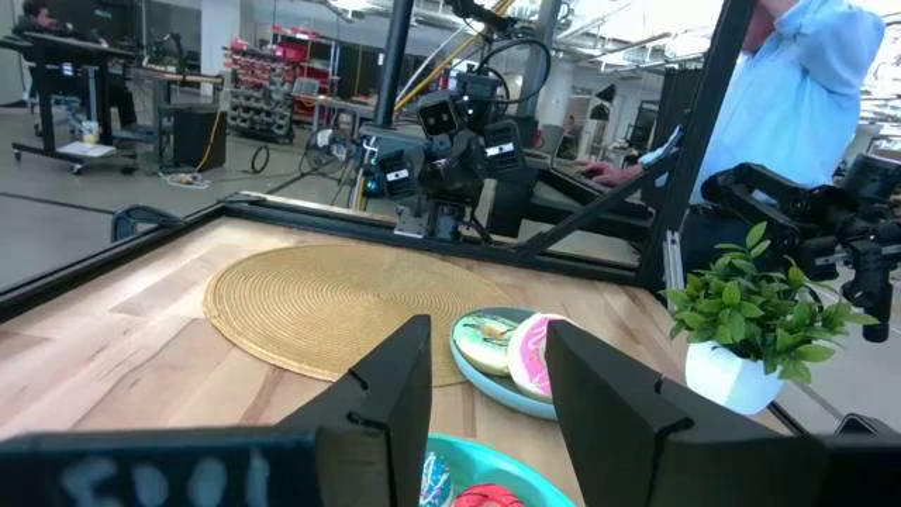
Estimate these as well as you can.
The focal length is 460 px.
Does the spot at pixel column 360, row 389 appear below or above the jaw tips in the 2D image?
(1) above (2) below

2

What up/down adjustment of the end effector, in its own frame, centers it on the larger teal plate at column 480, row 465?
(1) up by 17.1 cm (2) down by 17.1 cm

2

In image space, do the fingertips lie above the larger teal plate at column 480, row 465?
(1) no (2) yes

2

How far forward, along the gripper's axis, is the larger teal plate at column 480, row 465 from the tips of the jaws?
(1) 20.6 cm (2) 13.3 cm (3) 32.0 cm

2

